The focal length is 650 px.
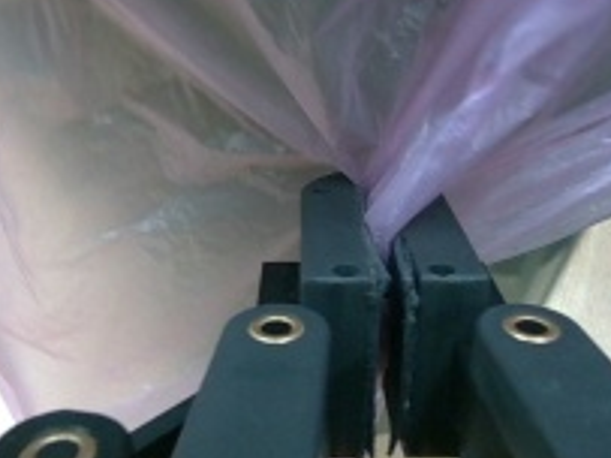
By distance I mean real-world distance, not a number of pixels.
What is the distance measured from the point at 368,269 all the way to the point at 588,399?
0.101 feet

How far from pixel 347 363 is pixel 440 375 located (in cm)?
1.2

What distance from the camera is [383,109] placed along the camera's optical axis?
10.3cm

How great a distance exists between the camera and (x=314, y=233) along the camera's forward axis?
91 millimetres

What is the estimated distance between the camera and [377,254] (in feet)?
0.31

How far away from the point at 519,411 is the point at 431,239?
33 millimetres

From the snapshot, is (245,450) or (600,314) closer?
(245,450)

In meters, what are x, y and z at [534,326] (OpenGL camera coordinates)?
(0.026, -0.011, -0.075)

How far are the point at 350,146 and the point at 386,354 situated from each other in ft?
0.12

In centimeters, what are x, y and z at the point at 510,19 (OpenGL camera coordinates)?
(3.0, 3.0, -9.3)

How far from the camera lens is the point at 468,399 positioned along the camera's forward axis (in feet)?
0.26

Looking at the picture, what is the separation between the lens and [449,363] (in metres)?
0.08

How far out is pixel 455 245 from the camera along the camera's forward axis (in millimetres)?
89

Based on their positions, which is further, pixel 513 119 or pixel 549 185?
pixel 549 185

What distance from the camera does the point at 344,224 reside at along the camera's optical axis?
0.09 metres

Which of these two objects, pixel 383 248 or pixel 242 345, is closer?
pixel 242 345

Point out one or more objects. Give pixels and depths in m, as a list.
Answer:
- pink bag (428,103): 0.099 m

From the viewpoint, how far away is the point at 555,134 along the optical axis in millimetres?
113
